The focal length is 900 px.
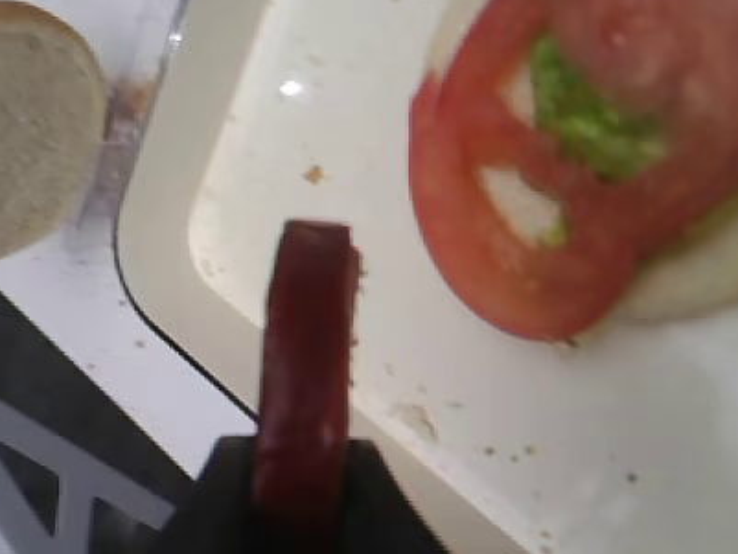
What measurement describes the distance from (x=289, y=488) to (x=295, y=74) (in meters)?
0.190

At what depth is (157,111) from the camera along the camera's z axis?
25.9cm

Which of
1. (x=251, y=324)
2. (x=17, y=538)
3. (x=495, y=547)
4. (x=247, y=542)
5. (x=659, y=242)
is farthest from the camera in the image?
(x=17, y=538)

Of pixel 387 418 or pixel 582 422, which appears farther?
pixel 387 418

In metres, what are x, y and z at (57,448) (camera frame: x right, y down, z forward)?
(-0.152, 0.084, 0.431)

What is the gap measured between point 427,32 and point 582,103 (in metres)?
0.058

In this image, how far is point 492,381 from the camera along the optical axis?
0.245 m

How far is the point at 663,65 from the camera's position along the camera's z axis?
184 millimetres

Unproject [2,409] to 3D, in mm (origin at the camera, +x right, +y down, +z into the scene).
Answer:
(-171, 62, 411)

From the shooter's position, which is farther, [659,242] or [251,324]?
[251,324]

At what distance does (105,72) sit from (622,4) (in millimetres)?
183

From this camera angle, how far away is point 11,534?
40.8 centimetres

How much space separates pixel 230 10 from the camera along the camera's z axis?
25.5 centimetres

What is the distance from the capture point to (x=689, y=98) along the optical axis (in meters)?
0.183

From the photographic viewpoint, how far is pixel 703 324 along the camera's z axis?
8.45 inches

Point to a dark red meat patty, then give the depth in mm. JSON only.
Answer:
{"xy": [310, 370], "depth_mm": 90}

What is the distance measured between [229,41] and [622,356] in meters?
0.140

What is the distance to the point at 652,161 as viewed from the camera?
19.1 cm
